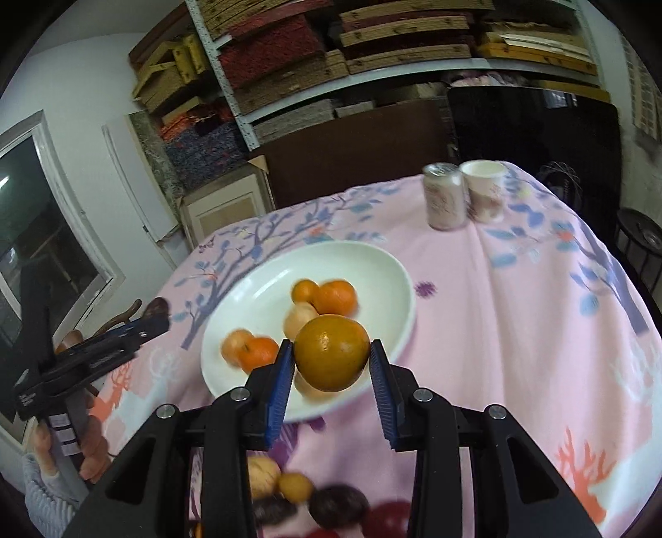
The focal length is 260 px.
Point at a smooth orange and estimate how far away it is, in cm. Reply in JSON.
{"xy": [336, 296], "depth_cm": 26.2}
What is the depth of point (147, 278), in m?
1.154
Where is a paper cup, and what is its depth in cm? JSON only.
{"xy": [483, 176], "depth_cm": 28.5}
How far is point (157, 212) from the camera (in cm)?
121.3
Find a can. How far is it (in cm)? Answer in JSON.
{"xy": [442, 178], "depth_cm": 30.9}
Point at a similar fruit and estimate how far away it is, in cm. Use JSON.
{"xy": [332, 346], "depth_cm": 11.4}
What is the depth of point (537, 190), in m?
0.329
